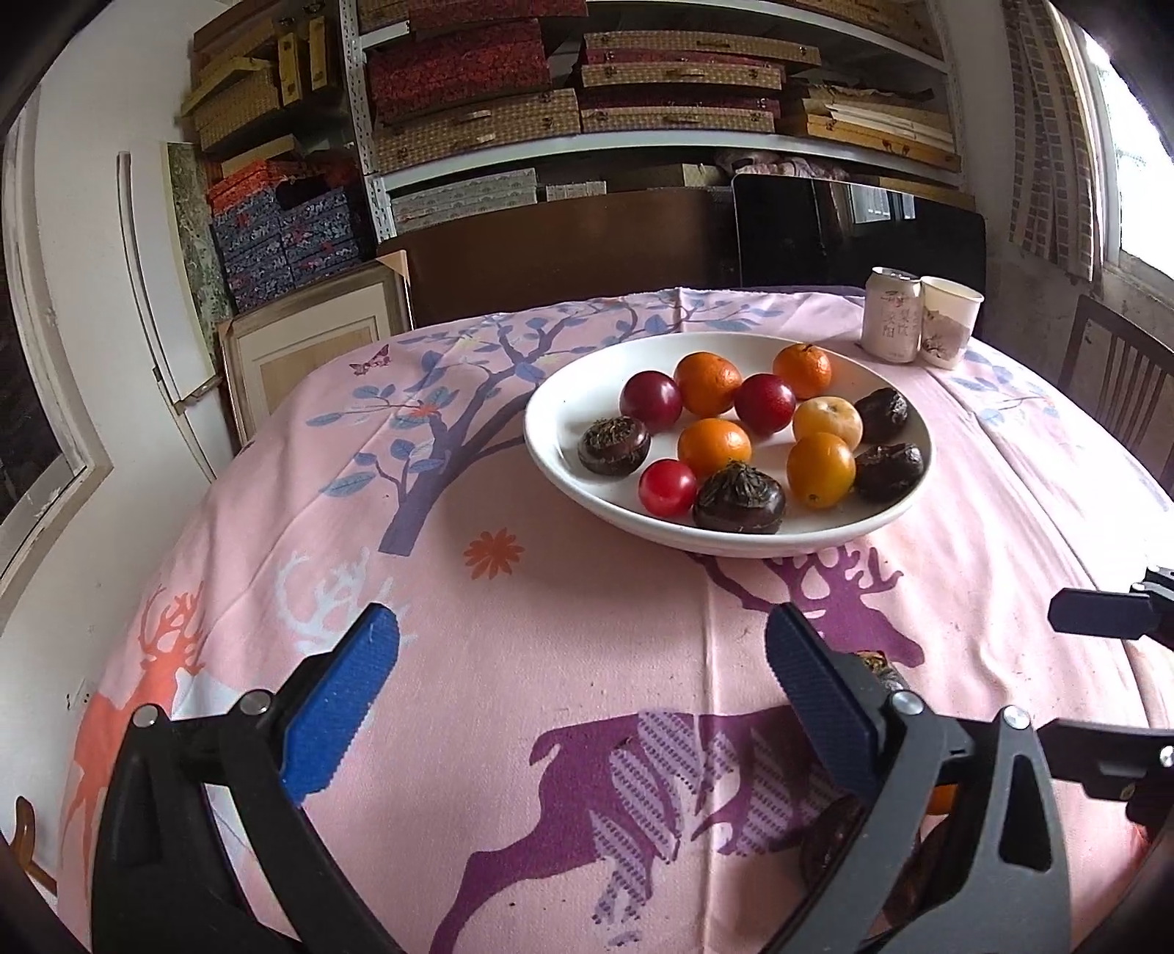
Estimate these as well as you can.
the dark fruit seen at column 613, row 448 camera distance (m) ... 0.24
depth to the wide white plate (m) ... 0.32
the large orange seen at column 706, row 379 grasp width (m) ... 0.04
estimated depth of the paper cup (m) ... 0.32
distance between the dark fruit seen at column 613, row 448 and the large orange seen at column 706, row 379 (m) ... 0.09
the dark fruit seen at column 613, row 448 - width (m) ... 0.04
